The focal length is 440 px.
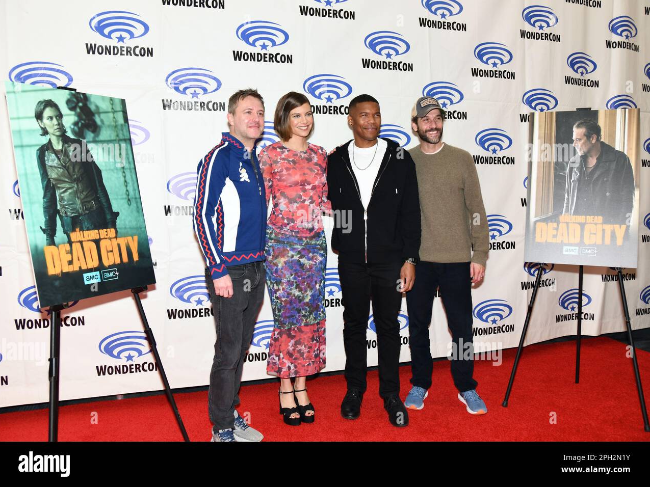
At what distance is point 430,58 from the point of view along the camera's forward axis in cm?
361

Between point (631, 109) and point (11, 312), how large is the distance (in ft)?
13.5

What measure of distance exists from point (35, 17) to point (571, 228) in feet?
12.0

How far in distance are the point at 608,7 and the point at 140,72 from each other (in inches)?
163

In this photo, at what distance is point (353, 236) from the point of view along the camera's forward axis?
8.48ft

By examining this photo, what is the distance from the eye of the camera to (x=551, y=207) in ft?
9.26

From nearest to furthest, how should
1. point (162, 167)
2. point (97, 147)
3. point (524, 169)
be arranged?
point (97, 147) → point (162, 167) → point (524, 169)

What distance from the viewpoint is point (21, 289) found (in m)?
2.94

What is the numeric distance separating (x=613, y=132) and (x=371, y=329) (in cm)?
216

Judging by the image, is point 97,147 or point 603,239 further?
point 603,239

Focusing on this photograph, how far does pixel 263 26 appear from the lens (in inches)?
127

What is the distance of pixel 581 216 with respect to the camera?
2.76 meters

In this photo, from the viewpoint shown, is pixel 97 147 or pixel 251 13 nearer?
pixel 97 147

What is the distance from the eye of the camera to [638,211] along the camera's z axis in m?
2.63

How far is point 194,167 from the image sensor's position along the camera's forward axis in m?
3.19

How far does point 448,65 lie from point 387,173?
1.65 meters

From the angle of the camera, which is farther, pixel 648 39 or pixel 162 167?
pixel 648 39

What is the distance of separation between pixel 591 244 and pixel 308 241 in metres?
1.75

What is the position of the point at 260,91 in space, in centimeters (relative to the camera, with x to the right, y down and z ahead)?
(-48, -112, 326)

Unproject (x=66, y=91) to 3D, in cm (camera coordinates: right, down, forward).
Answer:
(-116, -68, 199)

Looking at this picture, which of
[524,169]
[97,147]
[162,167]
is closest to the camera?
[97,147]

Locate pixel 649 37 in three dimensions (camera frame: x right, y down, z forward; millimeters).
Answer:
(3110, -1978, 4255)
